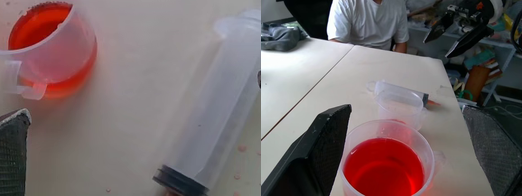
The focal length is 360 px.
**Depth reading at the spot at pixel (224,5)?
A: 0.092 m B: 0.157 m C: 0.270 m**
C

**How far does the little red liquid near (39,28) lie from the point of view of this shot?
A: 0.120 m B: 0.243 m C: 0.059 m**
B

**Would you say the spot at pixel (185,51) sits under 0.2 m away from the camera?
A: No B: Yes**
A

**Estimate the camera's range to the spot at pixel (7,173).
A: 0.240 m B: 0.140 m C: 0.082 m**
C

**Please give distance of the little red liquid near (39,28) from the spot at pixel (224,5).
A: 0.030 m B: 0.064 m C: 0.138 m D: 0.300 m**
C

